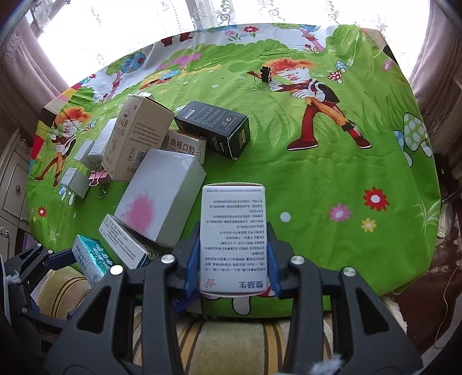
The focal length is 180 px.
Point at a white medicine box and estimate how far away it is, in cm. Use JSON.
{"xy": [234, 239], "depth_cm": 9.6}
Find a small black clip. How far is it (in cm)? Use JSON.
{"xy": [265, 73], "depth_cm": 26.2}
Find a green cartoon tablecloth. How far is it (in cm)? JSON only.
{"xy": [332, 179], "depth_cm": 16.8}
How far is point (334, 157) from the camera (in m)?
0.180
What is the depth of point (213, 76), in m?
0.312
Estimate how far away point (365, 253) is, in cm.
12.4
